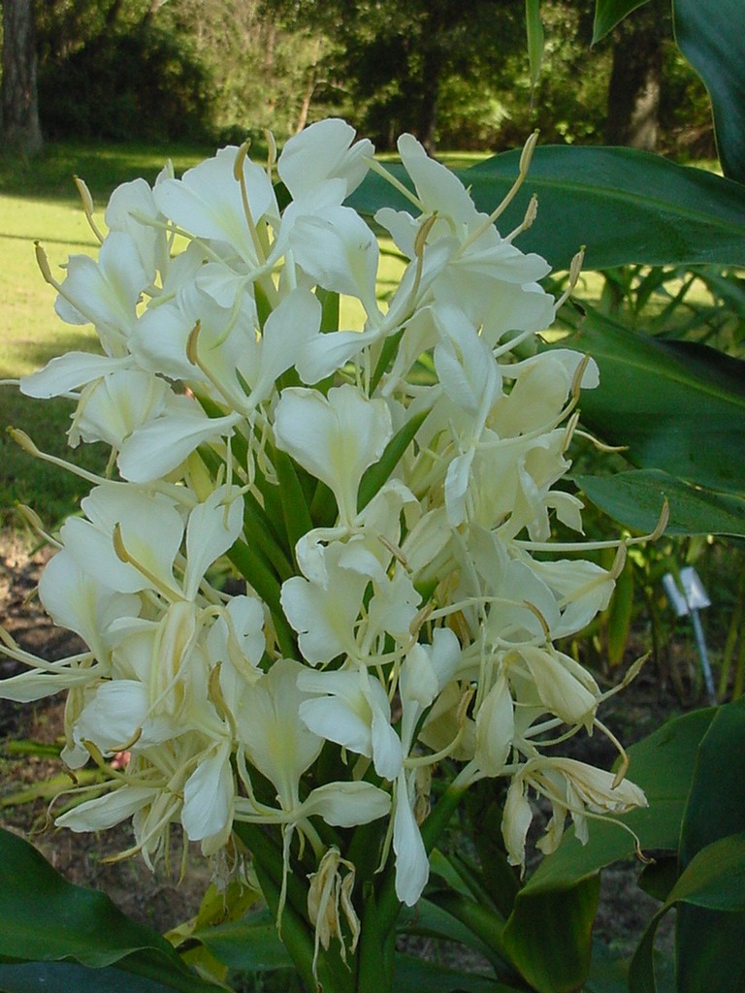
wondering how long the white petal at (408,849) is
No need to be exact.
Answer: 50 mm
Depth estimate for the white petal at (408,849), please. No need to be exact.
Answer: 616 mm
